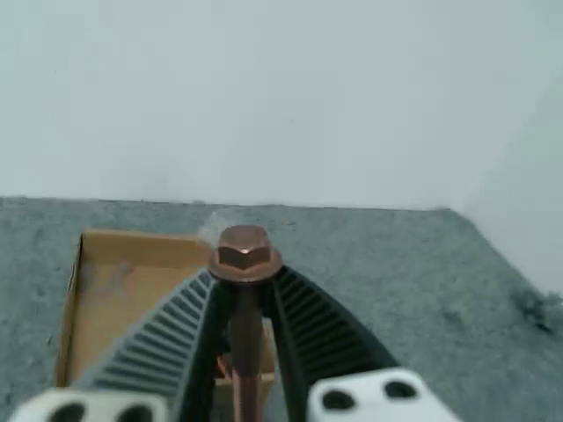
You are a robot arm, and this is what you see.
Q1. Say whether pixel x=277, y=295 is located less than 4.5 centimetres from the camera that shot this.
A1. no

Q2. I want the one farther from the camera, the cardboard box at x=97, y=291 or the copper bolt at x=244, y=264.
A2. the cardboard box

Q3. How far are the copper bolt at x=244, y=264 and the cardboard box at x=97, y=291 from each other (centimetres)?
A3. 33 centimetres

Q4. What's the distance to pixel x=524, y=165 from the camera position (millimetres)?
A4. 704 millimetres

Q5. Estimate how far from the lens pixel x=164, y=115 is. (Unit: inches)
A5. 18 inches

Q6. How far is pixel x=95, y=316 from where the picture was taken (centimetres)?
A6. 38 centimetres

